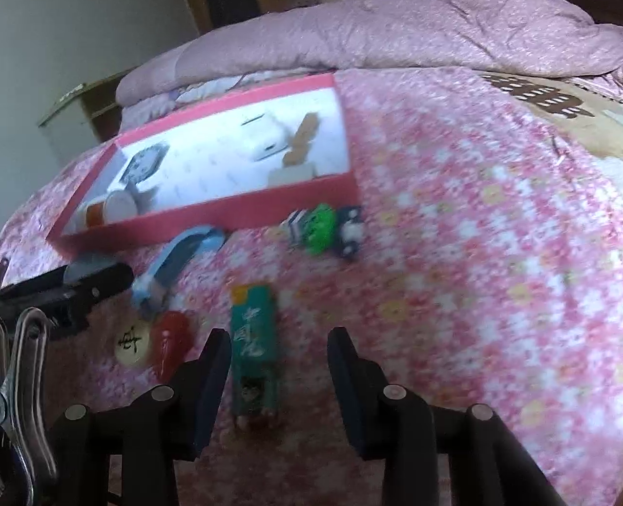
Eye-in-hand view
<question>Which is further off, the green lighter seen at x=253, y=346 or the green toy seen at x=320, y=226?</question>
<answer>The green toy</answer>
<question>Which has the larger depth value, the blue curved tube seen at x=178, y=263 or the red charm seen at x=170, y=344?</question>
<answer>The blue curved tube</answer>
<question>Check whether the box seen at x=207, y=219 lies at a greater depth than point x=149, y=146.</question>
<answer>No</answer>
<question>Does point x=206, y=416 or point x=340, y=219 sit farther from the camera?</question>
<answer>Point x=340, y=219</answer>
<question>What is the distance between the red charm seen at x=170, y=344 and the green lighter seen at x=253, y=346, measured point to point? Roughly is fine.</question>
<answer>About 48 millimetres</answer>
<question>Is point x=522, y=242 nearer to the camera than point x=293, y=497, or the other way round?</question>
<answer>Point x=293, y=497</answer>
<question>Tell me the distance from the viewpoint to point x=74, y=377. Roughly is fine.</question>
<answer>About 146 millimetres</answer>
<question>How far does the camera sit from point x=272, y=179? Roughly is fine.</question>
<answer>About 179 millimetres</answer>
